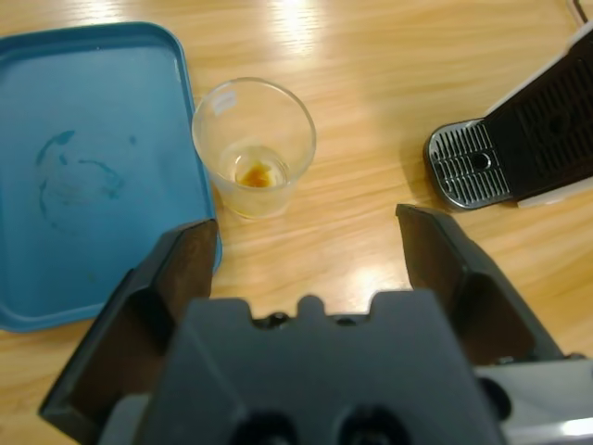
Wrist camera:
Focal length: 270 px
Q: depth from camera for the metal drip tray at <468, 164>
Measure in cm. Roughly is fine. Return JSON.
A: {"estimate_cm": 26}
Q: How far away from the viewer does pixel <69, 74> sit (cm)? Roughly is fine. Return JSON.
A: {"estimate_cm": 23}
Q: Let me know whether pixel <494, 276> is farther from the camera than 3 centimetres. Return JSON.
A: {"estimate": true}
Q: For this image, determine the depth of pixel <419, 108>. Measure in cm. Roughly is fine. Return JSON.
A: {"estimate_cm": 29}
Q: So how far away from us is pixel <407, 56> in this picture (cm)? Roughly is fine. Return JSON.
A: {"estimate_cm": 30}
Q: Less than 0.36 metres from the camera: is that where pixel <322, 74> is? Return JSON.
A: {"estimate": true}
